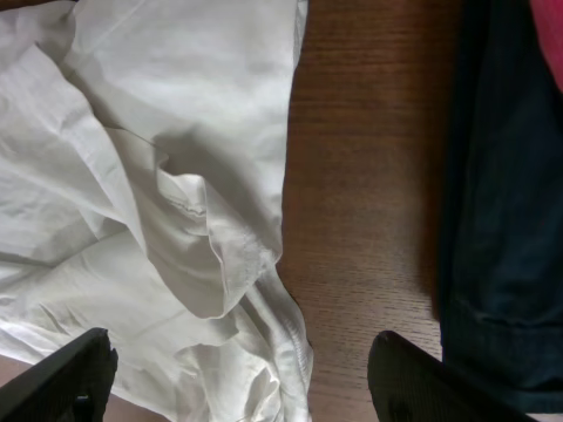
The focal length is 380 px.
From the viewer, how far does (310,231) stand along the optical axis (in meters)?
0.214

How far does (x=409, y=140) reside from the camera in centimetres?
18.9

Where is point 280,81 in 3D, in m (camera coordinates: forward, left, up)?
(0.166, 0.001, 0.056)

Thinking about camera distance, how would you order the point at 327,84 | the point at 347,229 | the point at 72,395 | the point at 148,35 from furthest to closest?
1. the point at 347,229
2. the point at 327,84
3. the point at 148,35
4. the point at 72,395

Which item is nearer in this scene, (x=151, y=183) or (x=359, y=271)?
(x=151, y=183)

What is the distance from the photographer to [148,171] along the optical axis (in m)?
0.179

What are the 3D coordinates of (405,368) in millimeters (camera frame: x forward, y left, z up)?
(79, -24, -32)

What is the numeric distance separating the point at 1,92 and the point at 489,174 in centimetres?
22.5

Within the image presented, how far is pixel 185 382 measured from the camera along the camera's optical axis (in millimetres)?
252

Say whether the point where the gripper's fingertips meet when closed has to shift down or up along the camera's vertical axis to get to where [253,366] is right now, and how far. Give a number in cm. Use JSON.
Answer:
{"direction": "down", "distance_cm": 4.9}

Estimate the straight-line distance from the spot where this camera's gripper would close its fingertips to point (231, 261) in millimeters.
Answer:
69

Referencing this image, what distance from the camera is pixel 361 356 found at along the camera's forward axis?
238mm

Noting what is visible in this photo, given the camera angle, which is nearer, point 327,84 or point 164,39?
point 164,39

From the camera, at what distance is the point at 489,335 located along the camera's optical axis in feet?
0.515

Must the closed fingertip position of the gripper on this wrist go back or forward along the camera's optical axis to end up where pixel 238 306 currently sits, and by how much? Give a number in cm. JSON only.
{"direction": "forward", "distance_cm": 9.6}

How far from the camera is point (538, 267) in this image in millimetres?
140

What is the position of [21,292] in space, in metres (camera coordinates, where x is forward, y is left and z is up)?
(0.246, 0.181, -0.057)

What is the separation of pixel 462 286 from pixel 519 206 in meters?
0.045

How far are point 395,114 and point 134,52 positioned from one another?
12.4cm

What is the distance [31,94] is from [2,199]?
106mm

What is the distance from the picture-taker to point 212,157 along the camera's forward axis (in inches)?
7.35

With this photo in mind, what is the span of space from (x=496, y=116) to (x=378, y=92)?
6.2cm

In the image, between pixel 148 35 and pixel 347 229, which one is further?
pixel 347 229

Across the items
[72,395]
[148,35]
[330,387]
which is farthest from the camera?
[330,387]

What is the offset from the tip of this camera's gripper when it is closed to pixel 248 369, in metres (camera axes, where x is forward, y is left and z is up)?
(0.111, 0.008, -0.052)

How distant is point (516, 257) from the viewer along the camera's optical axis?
0.142 m

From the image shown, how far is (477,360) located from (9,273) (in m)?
0.290
